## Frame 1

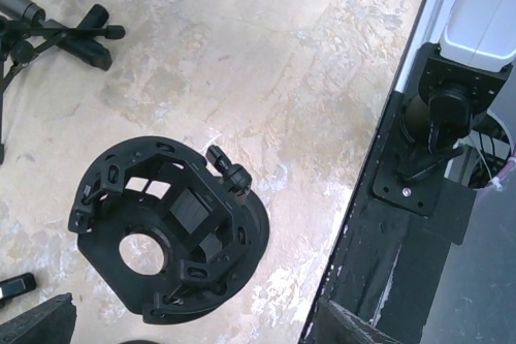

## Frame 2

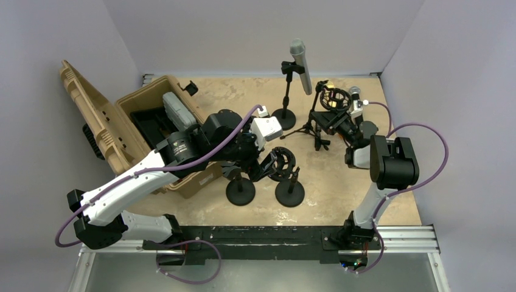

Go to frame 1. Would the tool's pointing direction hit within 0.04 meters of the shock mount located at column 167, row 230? No.
